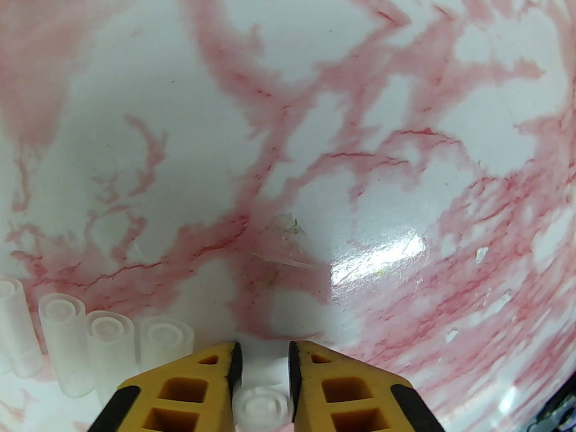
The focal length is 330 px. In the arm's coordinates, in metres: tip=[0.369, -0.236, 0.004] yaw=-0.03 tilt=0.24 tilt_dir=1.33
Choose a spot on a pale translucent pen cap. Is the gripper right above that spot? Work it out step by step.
Pale translucent pen cap: at (62, 312)
Going straight down, the gripper lands at: (246, 343)
Error right in the picture ~ -0.059 m
Error up in the picture ~ 0.010 m
Picture right, in the arm's axes = (cos(yaw), sin(yaw)) = (cos(-0.03), sin(-0.03)) = (1.000, -0.030)
Picture up, in the arm's axes = (-sin(yaw), cos(yaw)) = (0.030, 1.000)
Move = error right * picture right + error up * picture up = -0.059 * (1.000, -0.030) + 0.010 * (0.030, 1.000) = (-0.059, 0.012) m
Target = tip + move = (0.369, -0.236) + (-0.059, 0.012) = (0.310, -0.224) m
Length of the move = sqrt((-0.059)**2 + 0.012**2) = 0.060 m
Lined up (within 0.02 m)? 0.060 >= 0.02, so no
